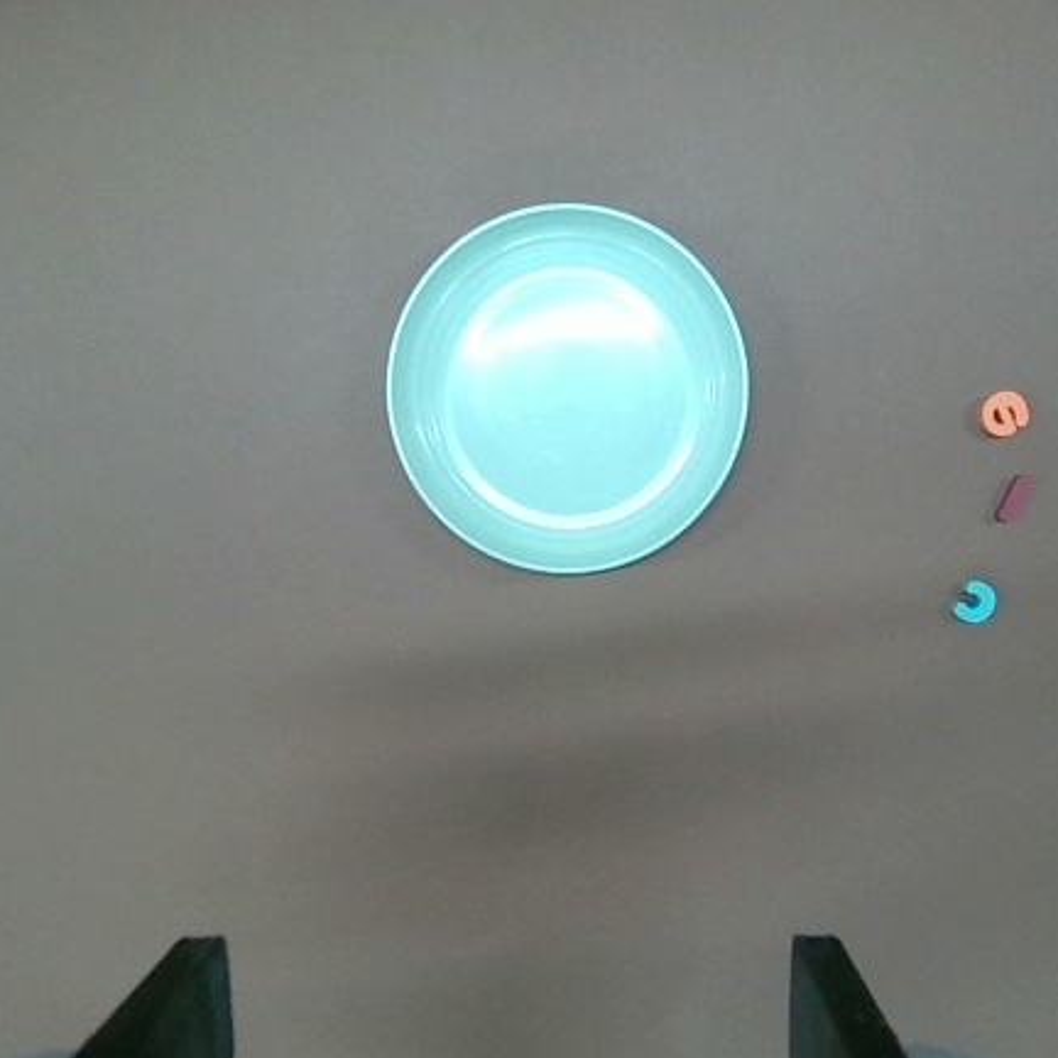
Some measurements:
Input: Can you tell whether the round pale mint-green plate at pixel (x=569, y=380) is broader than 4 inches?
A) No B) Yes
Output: B
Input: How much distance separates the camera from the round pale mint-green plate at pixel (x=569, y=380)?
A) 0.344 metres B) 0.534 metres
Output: B
